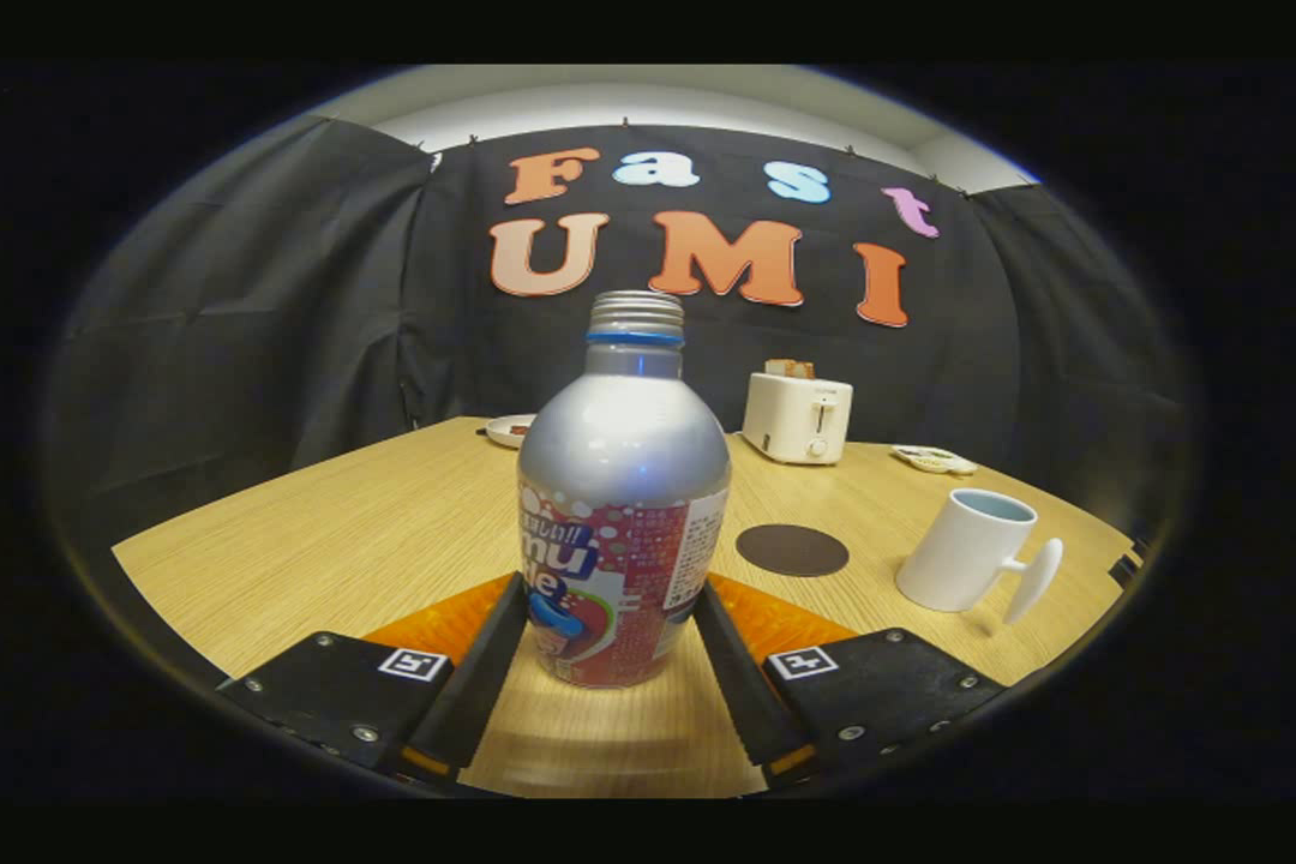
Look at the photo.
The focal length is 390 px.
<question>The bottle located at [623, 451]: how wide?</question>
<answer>6.4 cm.</answer>
